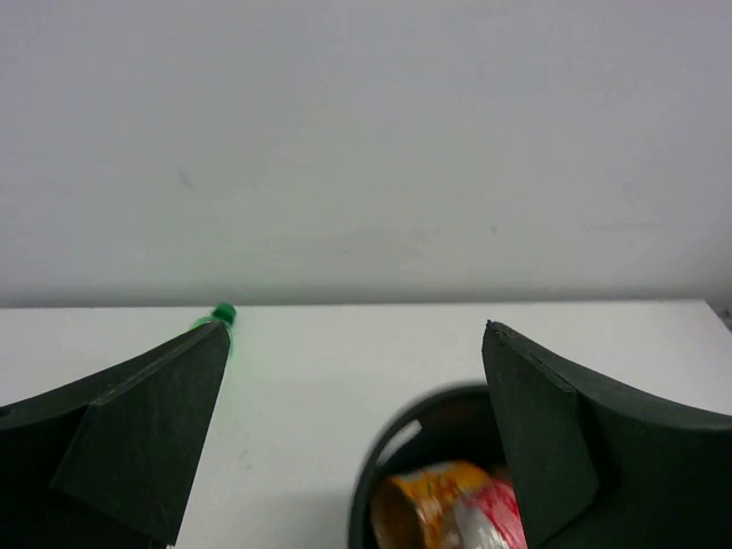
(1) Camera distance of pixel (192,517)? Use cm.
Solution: 44.9
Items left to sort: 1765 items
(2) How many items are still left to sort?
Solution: 1765 items
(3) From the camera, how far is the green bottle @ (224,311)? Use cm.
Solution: 60.9
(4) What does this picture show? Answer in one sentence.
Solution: Two dark gripper fingers reach over a white table that holds a black container with colourful items inside and a green-capped bottle, with a plain pale wall behind.
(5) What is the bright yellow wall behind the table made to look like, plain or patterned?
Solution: Plain, but it's pale grey, not yellow.
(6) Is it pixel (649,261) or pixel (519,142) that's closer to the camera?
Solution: pixel (519,142)
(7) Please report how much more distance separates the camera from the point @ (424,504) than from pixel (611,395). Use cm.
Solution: 20.5
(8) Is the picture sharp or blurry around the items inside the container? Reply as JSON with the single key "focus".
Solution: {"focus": "blurry"}
